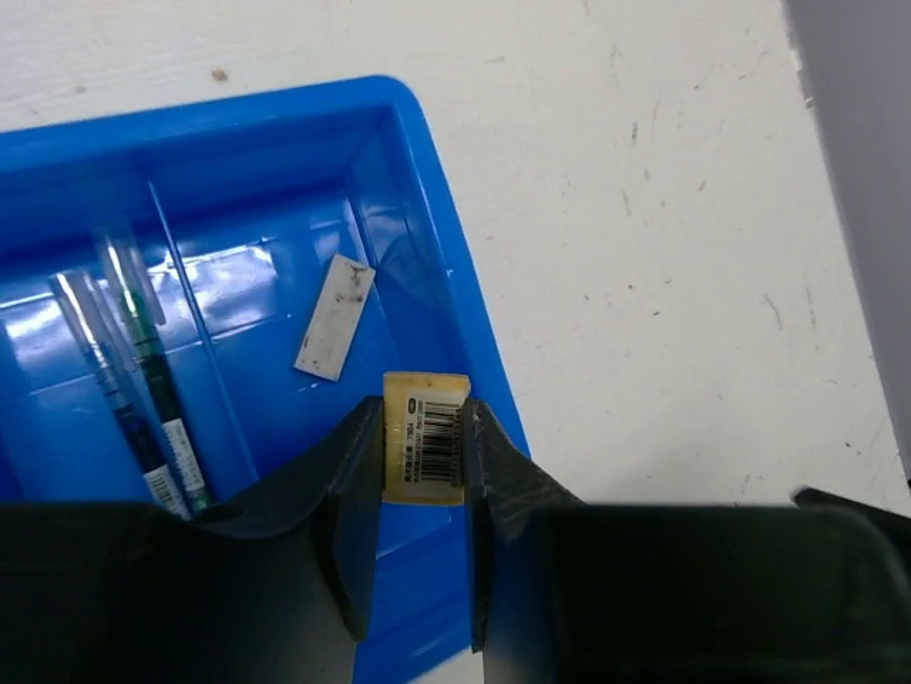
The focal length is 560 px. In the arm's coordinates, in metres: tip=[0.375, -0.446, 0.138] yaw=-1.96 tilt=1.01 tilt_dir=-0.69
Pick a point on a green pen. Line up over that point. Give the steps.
Green pen: at (134, 295)
Where the gripper would land: (424, 410)
Offset right in the image ≈ -0.079 m
Offset up in the image ≈ 0.042 m
Image right, in the arm's axes = (cos(yaw), sin(yaw)) = (cos(-1.96), sin(-1.96)) = (-0.379, -0.925)
Image up, in the arm's axes = (-sin(yaw), cos(yaw)) = (0.925, -0.379)
Move = offset right × image right + offset up × image up = -0.079 × (-0.379, -0.925) + 0.042 × (0.925, -0.379) = (0.069, 0.057) m
Target = tip + move = (0.375, -0.446) + (0.069, 0.057) = (0.444, -0.389) m
Length of the move = √(0.069² + 0.057²) = 0.089 m
Lined up before moving (within 0.02 m)? 0.089 ≥ 0.02, so no
